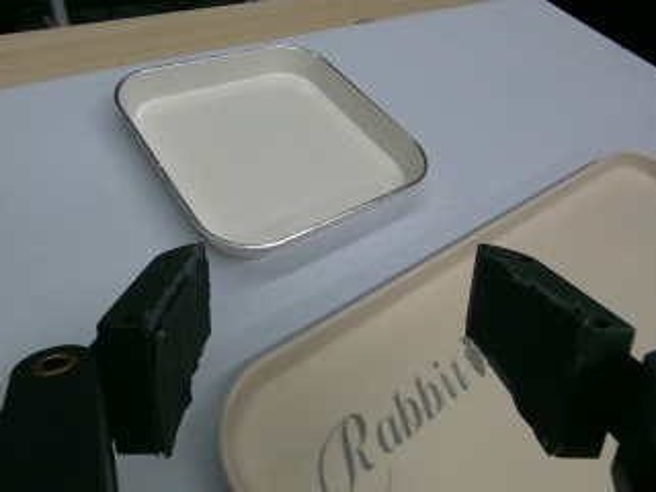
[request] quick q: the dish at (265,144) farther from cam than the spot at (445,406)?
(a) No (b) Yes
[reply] (b) Yes
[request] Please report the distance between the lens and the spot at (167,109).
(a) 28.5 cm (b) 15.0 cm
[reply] (a) 28.5 cm
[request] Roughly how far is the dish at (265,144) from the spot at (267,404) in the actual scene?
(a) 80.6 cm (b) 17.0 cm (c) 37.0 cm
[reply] (b) 17.0 cm
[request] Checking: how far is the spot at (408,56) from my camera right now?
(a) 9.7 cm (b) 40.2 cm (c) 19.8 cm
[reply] (b) 40.2 cm
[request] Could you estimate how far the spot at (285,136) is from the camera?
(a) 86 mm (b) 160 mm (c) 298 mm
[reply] (c) 298 mm
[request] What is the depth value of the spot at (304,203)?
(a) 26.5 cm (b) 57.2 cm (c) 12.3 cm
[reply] (a) 26.5 cm
